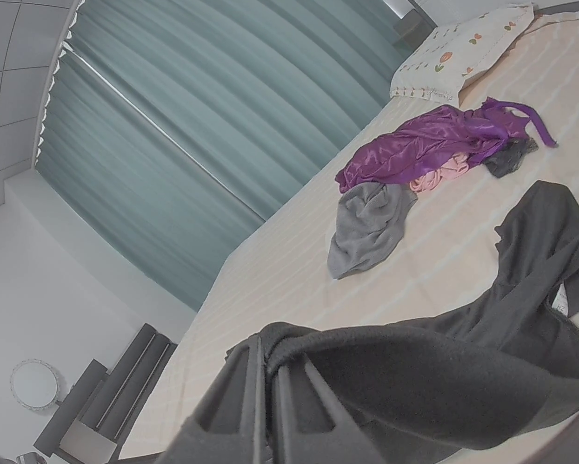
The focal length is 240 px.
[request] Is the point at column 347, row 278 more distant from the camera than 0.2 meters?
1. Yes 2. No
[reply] 1
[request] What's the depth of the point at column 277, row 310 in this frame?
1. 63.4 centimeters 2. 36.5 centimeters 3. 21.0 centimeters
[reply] 1
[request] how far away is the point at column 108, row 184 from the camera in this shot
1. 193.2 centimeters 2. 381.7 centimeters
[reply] 1
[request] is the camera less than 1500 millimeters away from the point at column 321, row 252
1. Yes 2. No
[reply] 1
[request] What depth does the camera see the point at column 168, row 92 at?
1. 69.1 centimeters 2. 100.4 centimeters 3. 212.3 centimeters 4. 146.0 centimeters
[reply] 4
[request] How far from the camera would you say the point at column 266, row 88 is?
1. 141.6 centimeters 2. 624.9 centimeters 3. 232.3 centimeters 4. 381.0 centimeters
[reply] 1
